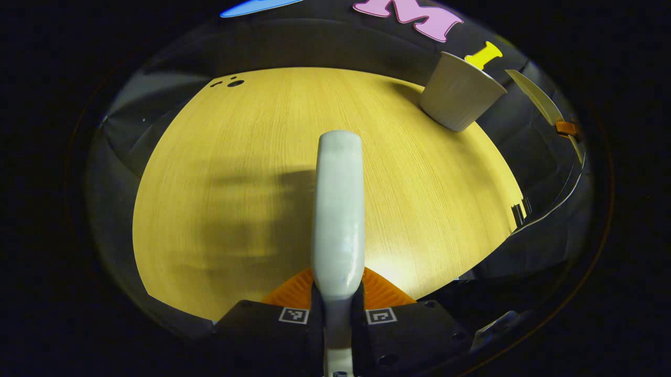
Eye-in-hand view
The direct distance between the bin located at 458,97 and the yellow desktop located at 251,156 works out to 19.3 inches.
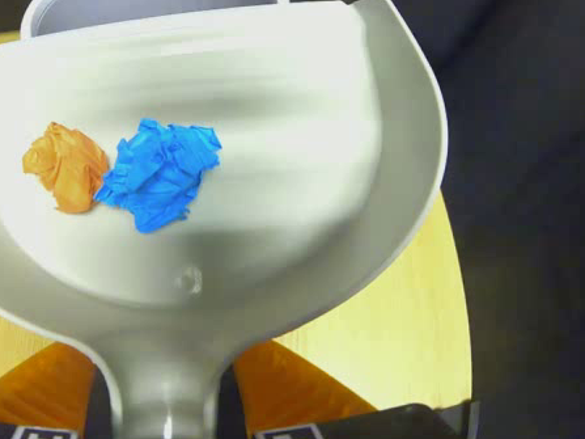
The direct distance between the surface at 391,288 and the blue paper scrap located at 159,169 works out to 13.8 inches.
